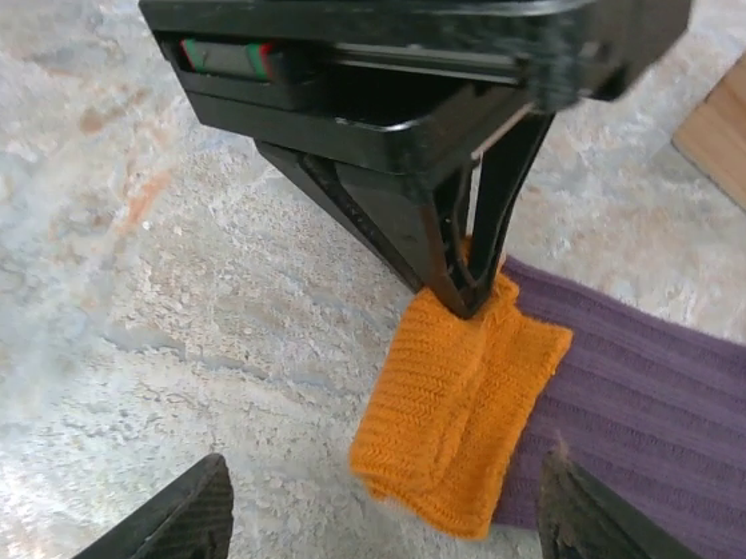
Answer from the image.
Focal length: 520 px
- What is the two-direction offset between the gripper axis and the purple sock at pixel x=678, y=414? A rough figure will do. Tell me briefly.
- Move the gripper 99mm right and 40mm down.
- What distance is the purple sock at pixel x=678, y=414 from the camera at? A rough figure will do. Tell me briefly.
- Roughly 173mm.
